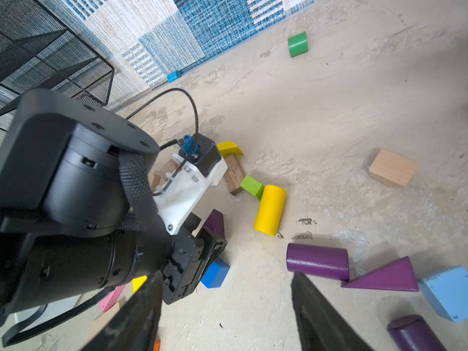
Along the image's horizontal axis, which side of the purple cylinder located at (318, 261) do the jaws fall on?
left
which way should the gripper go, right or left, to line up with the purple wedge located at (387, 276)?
right
